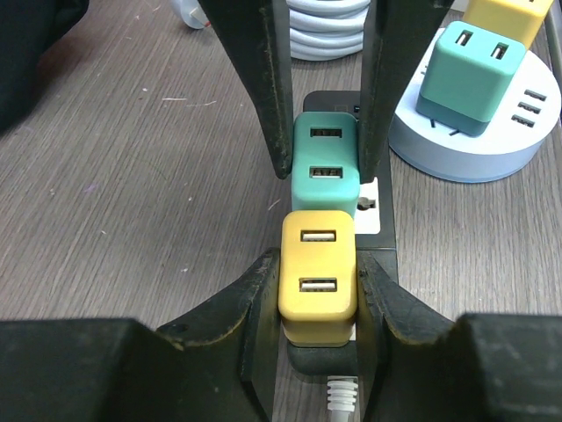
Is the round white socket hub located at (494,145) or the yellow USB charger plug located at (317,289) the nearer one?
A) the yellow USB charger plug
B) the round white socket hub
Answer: A
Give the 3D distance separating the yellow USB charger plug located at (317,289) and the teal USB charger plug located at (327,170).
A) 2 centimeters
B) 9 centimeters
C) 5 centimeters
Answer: C
